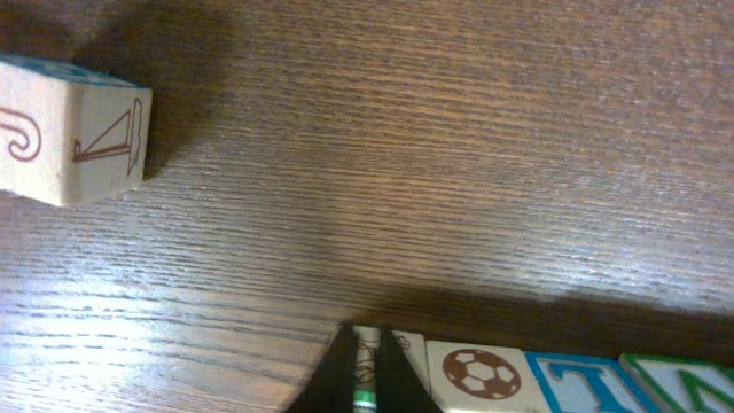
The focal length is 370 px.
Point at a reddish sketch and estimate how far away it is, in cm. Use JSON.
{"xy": [18, 124], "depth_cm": 8.5}
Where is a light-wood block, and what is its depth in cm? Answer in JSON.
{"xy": [75, 113], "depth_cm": 8.5}
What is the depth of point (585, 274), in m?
0.112
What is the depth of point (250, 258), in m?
0.121
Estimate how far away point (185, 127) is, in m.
0.113
